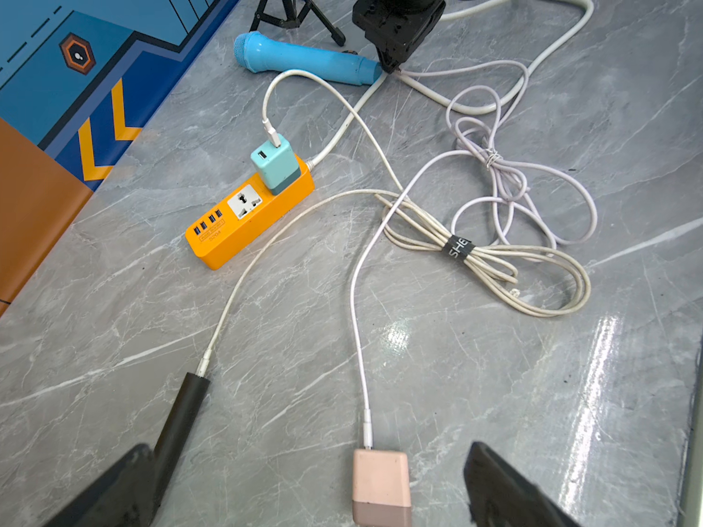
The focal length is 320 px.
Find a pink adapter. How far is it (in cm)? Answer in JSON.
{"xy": [380, 486], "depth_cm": 23.2}
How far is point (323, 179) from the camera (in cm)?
39.1
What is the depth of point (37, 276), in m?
0.461
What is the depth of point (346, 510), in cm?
25.4
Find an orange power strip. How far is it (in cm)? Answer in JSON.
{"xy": [250, 216], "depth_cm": 35.9}
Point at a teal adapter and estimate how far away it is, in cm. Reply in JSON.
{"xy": [275, 165], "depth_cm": 32.8}
